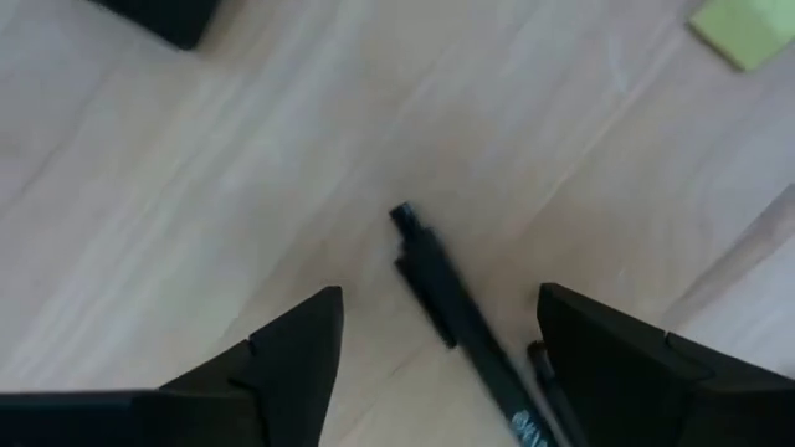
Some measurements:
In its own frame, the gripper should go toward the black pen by 0.7 centimeters right and 0.4 centimeters down.
